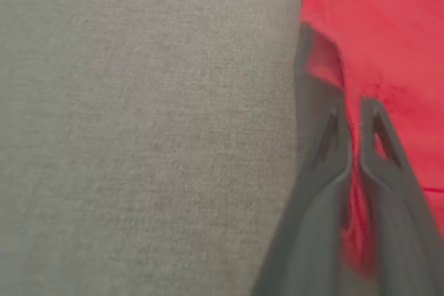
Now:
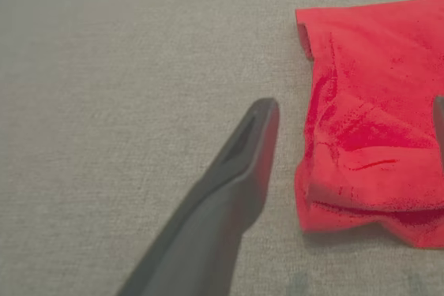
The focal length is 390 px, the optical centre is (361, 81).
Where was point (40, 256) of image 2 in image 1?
[19, 148]
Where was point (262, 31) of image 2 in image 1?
out of view
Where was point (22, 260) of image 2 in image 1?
[0, 150]
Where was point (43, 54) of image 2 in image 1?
out of view
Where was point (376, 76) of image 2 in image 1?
[356, 24]
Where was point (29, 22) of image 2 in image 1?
out of view
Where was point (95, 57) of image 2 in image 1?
out of view
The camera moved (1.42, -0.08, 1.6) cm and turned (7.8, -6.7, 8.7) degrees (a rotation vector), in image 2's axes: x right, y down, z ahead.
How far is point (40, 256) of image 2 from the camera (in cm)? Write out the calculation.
Match in image 1: (19, 148)
Lens distortion: too large to triangulate
Depth ≈ 16.4 cm
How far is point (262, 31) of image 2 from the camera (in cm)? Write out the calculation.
Match in image 1: out of view, so can't triangulate
Depth ≈ 29.6 cm
